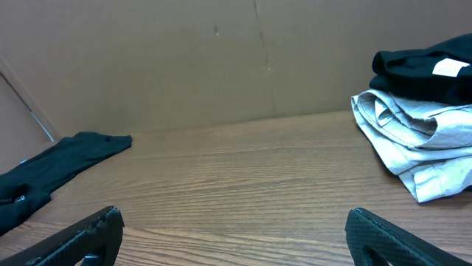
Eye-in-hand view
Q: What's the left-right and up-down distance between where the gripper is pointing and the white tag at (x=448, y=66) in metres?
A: right by 0.27 m; up by 0.02 m
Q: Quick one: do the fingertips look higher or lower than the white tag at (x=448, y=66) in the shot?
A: lower
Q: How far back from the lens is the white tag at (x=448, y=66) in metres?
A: ~0.30 m
